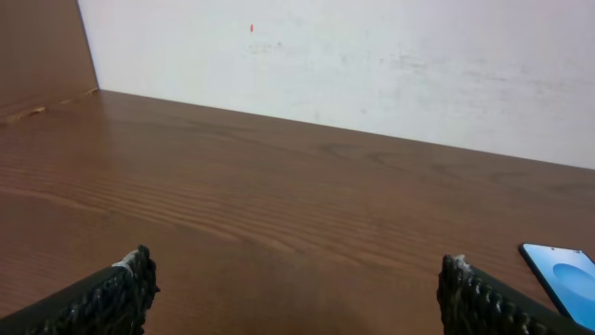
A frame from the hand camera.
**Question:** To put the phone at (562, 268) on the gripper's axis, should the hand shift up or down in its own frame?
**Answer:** It's down.

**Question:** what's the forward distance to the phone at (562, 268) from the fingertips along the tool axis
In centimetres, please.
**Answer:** Roughly 17.8 cm ahead of the tips.

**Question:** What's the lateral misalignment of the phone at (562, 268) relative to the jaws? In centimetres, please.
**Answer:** Approximately 29.0 cm to the right.

